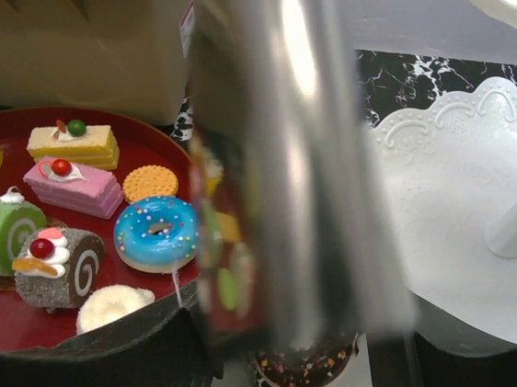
**Question:** Hand placement for shoving the blue doughnut away from the gripper: right or left side of it, from the camera's view?
**Answer:** Right

**Question:** If I pad the canvas so the blue doughnut ends up centred, which side needs the extra padding, left or right?
**Answer:** Left

